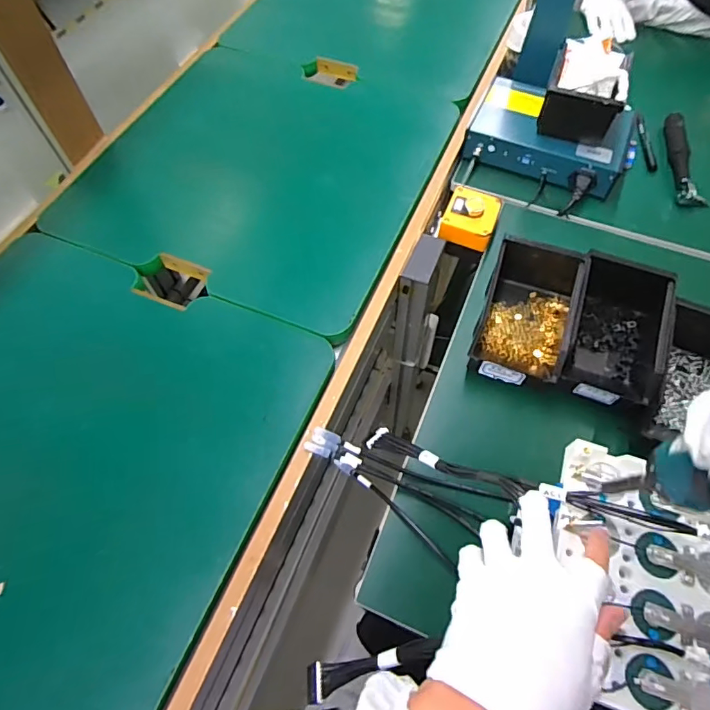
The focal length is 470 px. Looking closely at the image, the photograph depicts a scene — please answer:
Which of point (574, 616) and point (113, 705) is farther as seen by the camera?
point (113, 705)

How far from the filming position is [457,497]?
513mm

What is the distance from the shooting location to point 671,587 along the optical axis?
346mm

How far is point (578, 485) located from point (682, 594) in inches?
3.82

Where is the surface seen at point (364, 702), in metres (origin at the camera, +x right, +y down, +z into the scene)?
(0.005, 0.196, 0.266)

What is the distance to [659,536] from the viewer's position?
0.363 m

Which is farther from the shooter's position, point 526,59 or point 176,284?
point 176,284

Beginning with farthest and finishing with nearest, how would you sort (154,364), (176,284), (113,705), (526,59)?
(176,284)
(526,59)
(154,364)
(113,705)

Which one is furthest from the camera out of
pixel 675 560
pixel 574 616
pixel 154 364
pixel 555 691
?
pixel 154 364

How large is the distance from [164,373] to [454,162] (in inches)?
21.02

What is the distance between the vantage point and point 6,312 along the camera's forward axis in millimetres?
613

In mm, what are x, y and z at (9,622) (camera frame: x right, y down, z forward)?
(-327, 253, 447)

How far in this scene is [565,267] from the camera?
628 millimetres

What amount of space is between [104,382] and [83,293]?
13.1cm

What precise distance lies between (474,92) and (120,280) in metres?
0.627

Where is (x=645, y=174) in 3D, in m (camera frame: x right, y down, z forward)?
(0.461, -0.287, 0.749)

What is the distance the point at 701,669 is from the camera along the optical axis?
31.6cm

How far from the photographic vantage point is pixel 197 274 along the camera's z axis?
640 millimetres

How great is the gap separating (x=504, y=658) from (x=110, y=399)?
1.648 feet

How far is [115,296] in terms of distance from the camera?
23.56 inches

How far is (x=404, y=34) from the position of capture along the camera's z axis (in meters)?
0.968

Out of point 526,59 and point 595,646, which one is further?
point 526,59

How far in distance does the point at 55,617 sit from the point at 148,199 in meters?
0.606
